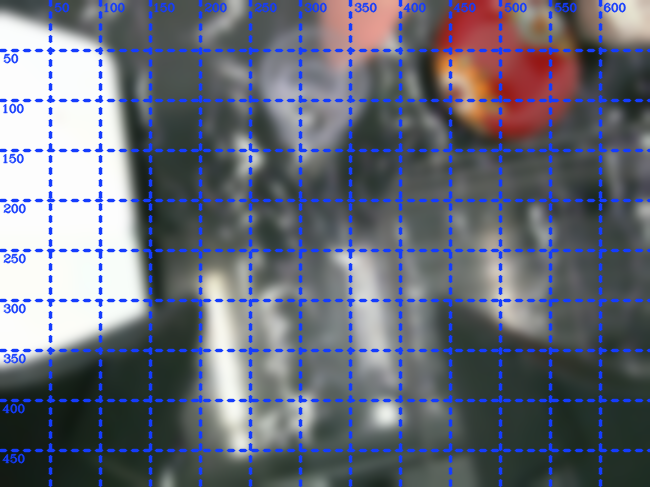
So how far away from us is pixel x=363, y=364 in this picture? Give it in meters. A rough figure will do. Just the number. 0.40
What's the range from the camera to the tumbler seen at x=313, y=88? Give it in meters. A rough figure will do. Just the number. 0.38
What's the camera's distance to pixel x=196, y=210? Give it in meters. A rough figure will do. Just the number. 0.38
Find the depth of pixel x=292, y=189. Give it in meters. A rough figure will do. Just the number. 0.39
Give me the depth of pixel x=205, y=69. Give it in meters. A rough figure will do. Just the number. 0.38
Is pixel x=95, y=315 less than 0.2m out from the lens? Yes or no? no
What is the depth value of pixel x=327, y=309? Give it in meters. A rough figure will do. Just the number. 0.39
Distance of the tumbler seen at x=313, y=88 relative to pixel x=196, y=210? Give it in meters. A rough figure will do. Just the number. 0.16
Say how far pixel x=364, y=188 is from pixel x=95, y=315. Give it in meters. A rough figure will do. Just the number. 0.27
